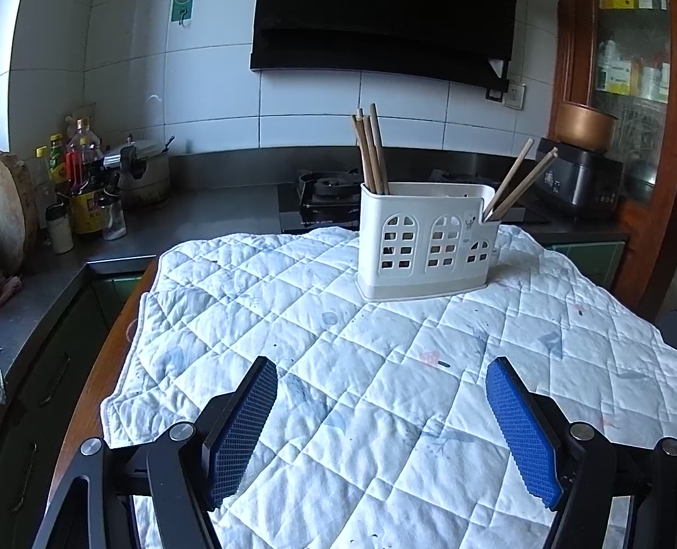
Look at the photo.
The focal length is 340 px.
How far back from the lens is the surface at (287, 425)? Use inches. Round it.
11 inches.
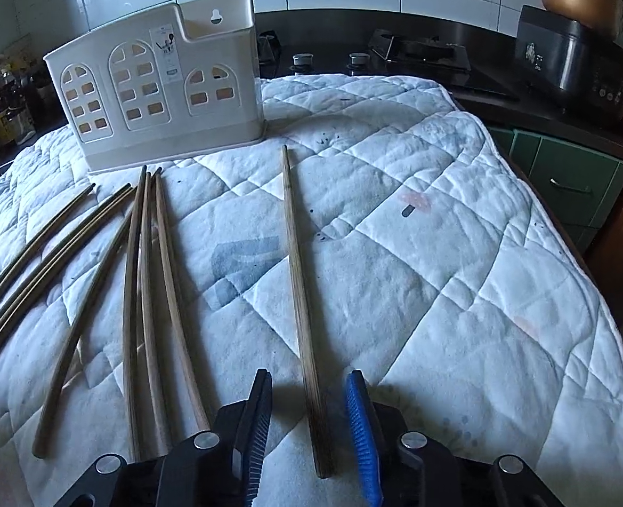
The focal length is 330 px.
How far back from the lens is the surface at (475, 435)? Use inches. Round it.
4 inches.
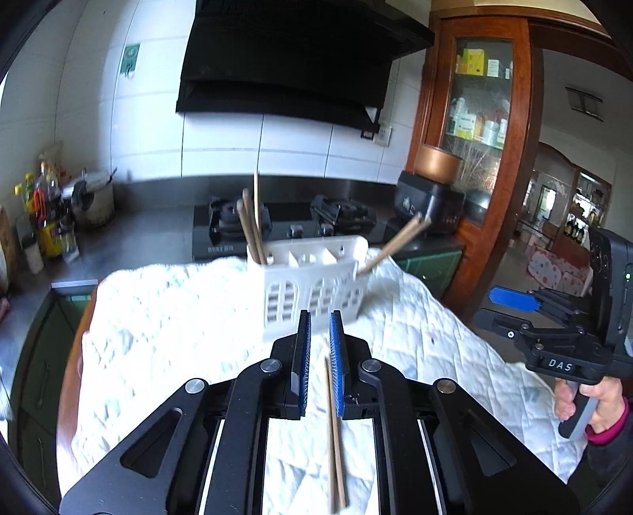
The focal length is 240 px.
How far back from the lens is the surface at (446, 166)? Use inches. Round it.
35 inches.
